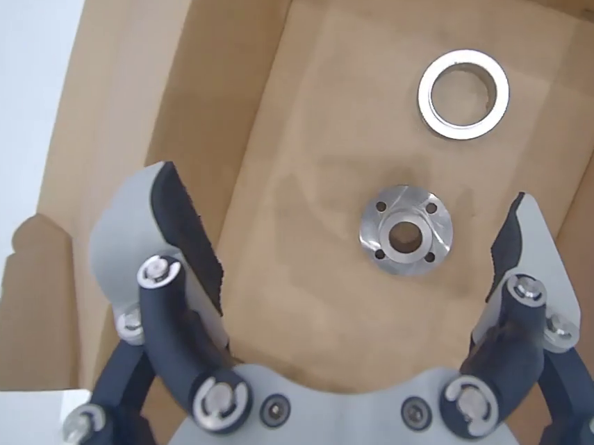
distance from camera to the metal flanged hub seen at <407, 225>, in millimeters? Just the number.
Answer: 206
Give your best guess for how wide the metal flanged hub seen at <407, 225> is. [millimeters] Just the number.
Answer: 55
